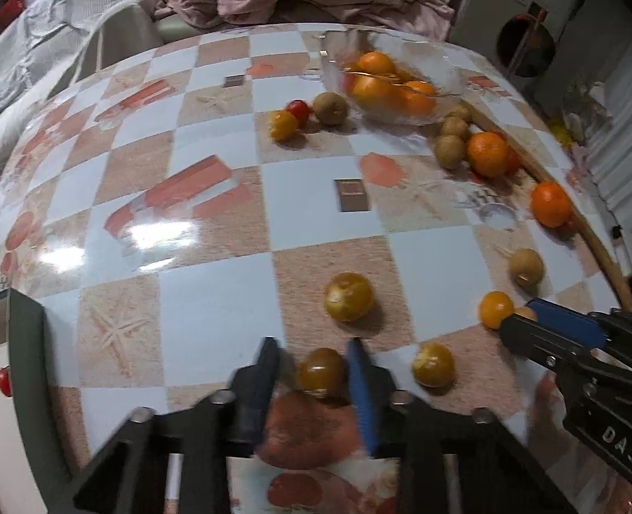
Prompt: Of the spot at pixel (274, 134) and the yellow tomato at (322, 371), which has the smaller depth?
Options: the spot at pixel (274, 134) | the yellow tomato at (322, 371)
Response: the yellow tomato at (322, 371)

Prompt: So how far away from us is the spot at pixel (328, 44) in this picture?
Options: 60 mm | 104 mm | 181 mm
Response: 181 mm

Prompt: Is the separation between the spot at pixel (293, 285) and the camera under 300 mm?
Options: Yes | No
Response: Yes

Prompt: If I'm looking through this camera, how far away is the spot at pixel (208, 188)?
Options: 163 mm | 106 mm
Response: 163 mm

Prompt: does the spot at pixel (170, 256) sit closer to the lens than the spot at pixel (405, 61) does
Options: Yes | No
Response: Yes

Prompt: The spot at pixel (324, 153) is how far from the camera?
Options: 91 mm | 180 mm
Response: 180 mm

